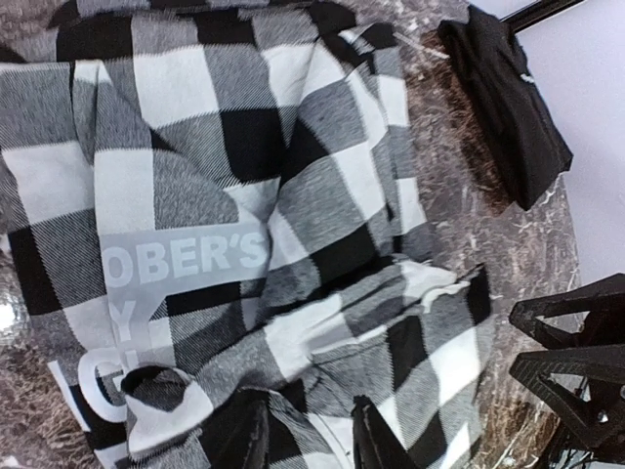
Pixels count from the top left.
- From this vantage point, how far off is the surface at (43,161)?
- 10.3 centimetres.
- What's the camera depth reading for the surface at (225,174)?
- 16.0 centimetres.
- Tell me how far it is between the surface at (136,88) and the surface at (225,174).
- 6.3 centimetres.
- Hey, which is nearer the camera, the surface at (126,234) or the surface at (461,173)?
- The surface at (126,234).
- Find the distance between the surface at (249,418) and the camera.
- 7.8 centimetres.
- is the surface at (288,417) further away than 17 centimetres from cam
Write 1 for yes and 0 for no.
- 0
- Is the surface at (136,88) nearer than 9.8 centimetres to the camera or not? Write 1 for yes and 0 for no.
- 0
